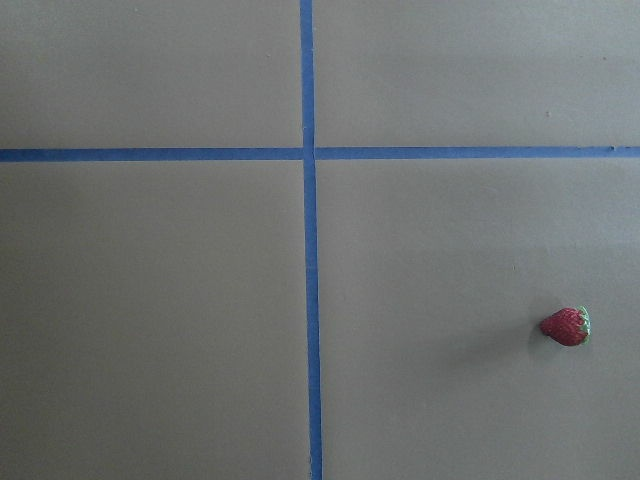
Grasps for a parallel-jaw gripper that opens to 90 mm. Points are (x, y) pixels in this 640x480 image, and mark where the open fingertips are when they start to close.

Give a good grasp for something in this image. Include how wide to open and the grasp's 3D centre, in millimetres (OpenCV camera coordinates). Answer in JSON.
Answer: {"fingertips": [[549, 352], [568, 292]], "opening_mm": 53, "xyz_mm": [203, 68, 395]}

